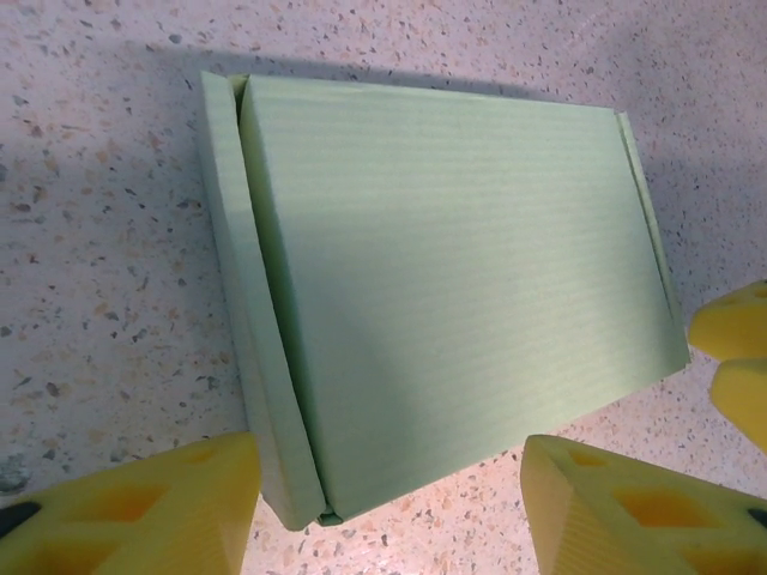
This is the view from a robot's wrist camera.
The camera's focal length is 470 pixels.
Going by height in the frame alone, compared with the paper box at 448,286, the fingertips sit lower.
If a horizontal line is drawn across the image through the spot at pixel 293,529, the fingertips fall above it.
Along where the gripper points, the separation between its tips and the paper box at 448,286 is 4.2 centimeters.
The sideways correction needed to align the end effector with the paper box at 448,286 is 1.5 centimeters to the right.
